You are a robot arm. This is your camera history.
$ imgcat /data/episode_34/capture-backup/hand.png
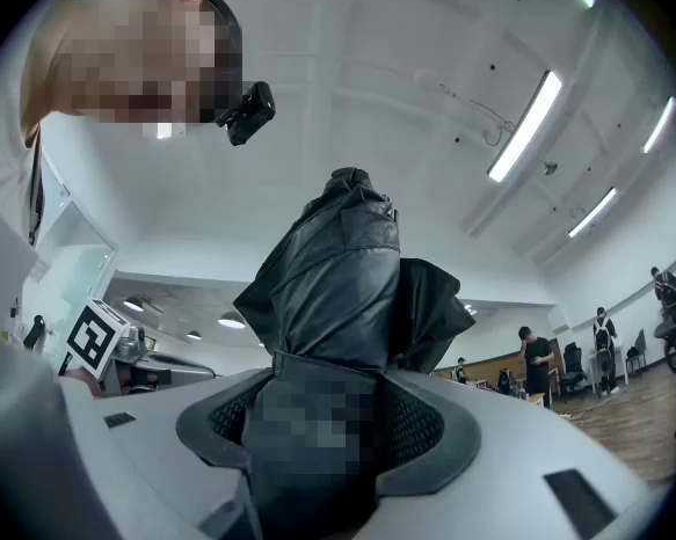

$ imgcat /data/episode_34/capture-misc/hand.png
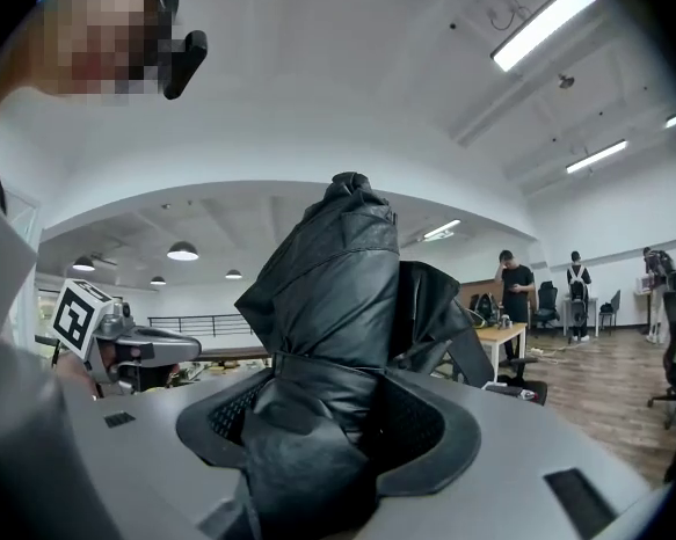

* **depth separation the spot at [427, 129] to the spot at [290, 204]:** 1.94 m
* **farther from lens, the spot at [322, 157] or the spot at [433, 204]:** the spot at [433, 204]
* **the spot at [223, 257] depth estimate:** 5.47 m
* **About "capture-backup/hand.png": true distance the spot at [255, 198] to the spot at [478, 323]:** 6.47 m
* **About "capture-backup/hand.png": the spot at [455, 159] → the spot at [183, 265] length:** 3.47 m
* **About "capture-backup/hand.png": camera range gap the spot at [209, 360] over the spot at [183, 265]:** 3.47 m
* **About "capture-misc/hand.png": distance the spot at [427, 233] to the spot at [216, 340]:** 7.51 m
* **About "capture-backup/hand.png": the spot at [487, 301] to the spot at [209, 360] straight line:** 7.92 m
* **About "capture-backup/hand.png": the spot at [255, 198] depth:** 2.20 m
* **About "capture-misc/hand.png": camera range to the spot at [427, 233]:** 4.80 m
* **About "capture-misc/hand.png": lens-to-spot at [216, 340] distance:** 4.85 m
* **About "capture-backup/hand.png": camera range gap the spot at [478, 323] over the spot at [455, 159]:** 2.61 m
